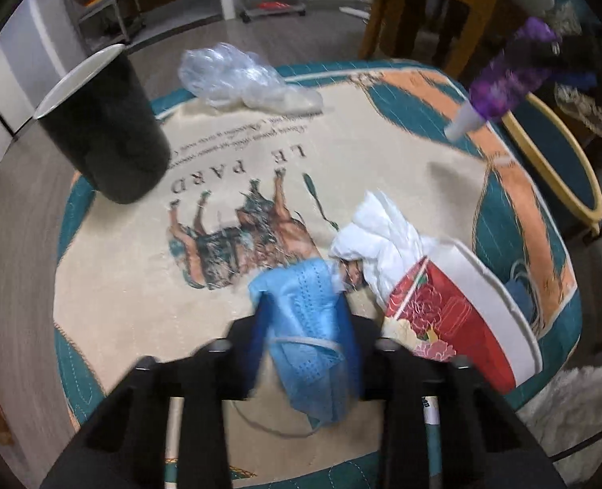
Find the depth of the crumpled tissue at [383, 235]. In meters, please. Roughly is fine. Reply in plain English.
=> The crumpled tissue at [383, 235] lies at roughly 0.15 m from the camera.
dist the crumpled tissue at [383, 235] to the blue mask at [311, 331] (meters)? Roughly is fine. Reply in plain English.
=> The real-world distance between the crumpled tissue at [383, 235] and the blue mask at [311, 331] is approximately 0.08 m.
How far off is the black mug at [110, 138] from whoever took this picture (meters)? Roughly is fine. Reply in plain English.
=> The camera sees the black mug at [110, 138] at a depth of 0.12 m.
Work out how far the mat at [126, 291] is from the camera's viewpoint. In meters, please. Roughly is fine. Reply in plain English.
=> The mat at [126, 291] has a depth from the camera of 0.14 m.
Relative to the spot at pixel [340, 334], how far back does the spot at pixel [193, 186] sit (meters)? Roughly is fine. Reply in plain English.
=> Relative to the spot at pixel [340, 334], the spot at pixel [193, 186] is further back by 0.07 m.
